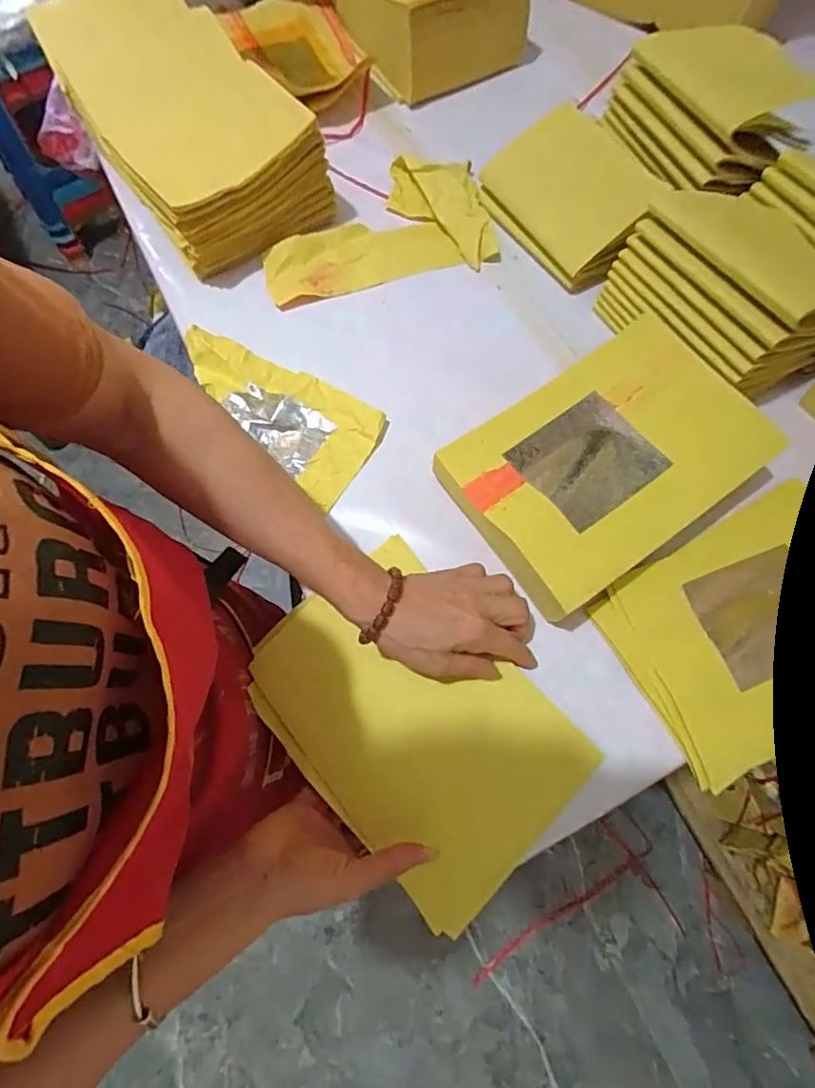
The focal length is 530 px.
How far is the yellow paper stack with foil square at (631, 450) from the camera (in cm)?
43.8
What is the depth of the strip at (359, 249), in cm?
55.2
